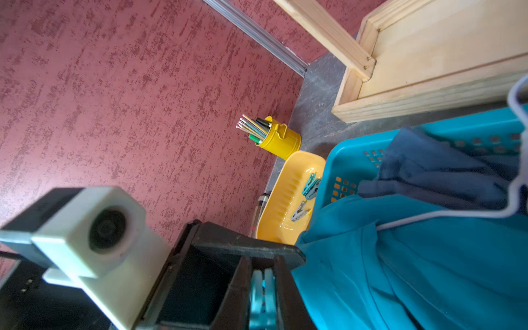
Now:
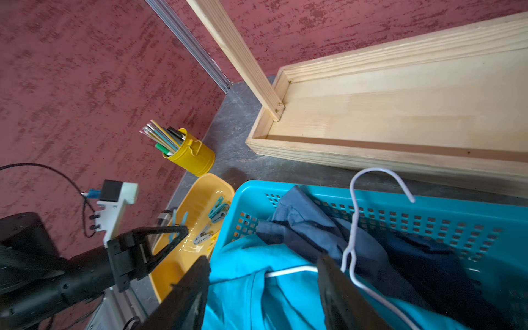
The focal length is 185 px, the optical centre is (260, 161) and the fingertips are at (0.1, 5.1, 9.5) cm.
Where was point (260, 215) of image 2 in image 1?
[360, 178]
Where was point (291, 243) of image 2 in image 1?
[409, 195]
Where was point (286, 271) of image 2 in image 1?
[407, 219]
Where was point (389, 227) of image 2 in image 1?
out of view
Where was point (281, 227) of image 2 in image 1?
[391, 182]
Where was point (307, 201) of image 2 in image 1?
[429, 142]
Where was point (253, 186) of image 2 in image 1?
[348, 145]
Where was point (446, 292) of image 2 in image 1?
out of view
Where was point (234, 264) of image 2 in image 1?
[336, 221]
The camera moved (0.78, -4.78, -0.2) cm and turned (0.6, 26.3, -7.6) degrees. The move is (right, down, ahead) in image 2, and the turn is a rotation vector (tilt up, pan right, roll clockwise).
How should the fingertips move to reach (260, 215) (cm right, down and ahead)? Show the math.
Same point in image 1: (360, 178)
Lens distortion: small, but non-square pixels can throw off triangulation
Depth by eye ≈ 33.8 cm
Right of the camera ≈ -0.1 cm
Down from the camera ≈ 9.1 cm
From the fingertips = (right, down, depth) − fingertips = (-0.1, 9.1, 33.8) − (0.1, 5.1, 9.5) = (-0.2, 4.0, 24.3) cm
Is that point where the fingertips would close? no
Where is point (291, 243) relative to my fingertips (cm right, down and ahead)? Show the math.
Same point in image 1: (409, 195)
Lens distortion: small, but non-square pixels can throw off triangulation
Depth by eye ≈ 23.3 cm
Right of the camera ≈ 3.8 cm
Down from the camera ≈ 9.6 cm
From the fingertips = (right, down, depth) − fingertips = (3.8, 9.6, 23.3) − (0.1, 5.1, 9.5) = (3.7, 4.5, 13.8) cm
Is that point where the fingertips would close? no
